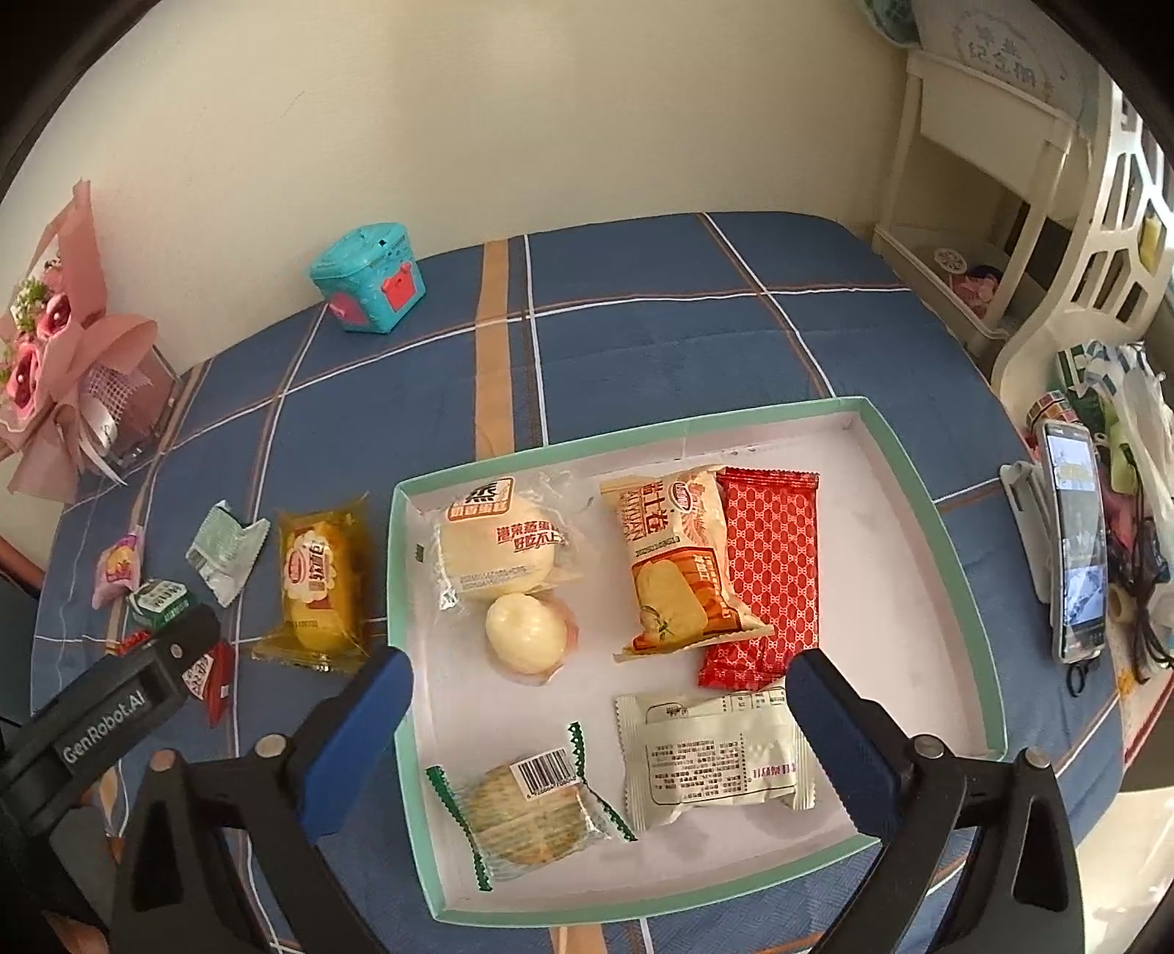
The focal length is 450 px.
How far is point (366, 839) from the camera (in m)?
0.173
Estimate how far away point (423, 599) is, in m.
0.233
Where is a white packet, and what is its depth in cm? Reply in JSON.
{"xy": [507, 534], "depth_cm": 18.8}
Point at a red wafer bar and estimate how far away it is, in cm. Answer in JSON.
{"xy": [772, 544], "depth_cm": 22.0}
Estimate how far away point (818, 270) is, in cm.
35.8
